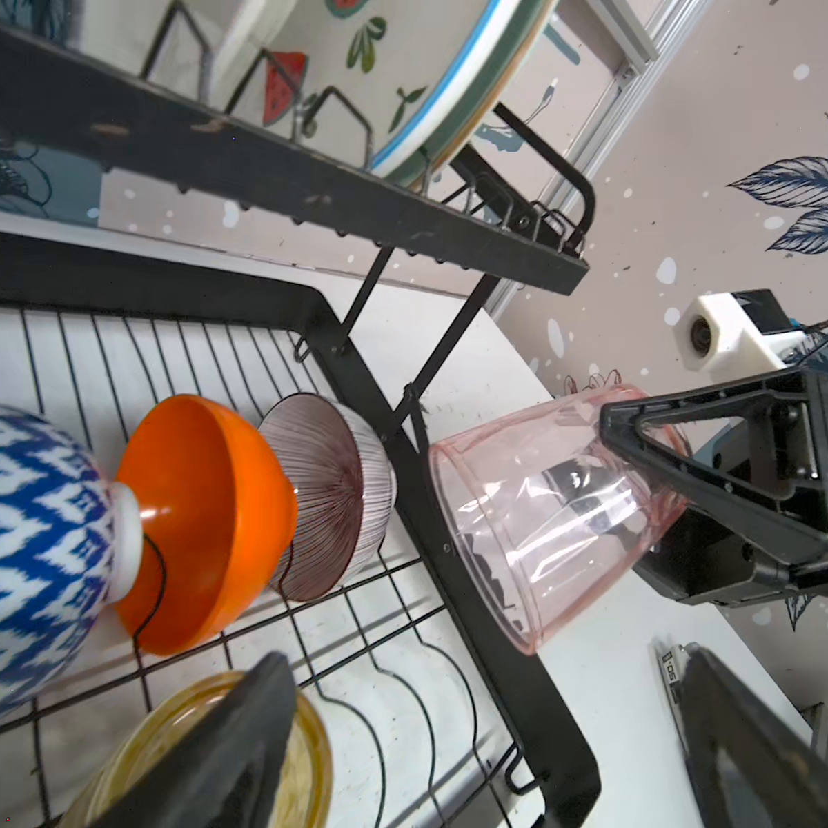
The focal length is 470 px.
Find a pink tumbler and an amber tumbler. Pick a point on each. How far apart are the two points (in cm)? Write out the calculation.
Pink tumbler: pixel (541, 517), depth ≈ 16.4 cm
Amber tumbler: pixel (312, 760), depth ≈ 14.9 cm
Gap across the image ≈ 10.2 cm
Depth gap = 16.4 - 14.9 = 1.5 cm
Distance = √(gap across the image² + depth gap²) = √(10.2² + 1.5²) = 10.3 cm
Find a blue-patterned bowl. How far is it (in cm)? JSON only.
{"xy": [33, 544], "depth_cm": 14.8}
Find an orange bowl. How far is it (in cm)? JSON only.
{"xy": [211, 517], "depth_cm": 24.3}
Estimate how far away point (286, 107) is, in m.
0.12
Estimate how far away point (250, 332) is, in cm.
40.7
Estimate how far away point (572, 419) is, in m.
0.19
